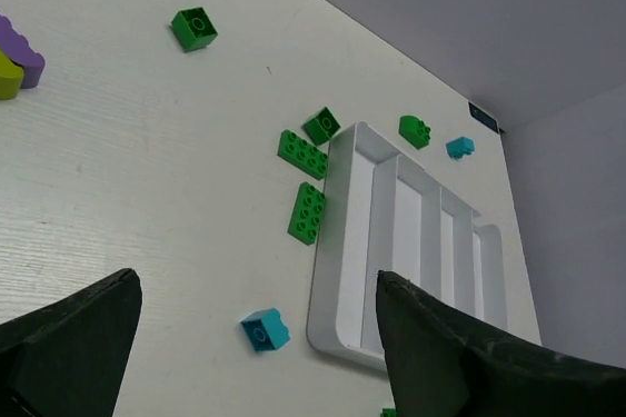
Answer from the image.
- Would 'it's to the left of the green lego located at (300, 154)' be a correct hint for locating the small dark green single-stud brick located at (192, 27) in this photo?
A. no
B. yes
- B
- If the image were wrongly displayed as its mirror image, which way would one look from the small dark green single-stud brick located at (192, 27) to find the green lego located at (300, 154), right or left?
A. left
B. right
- A
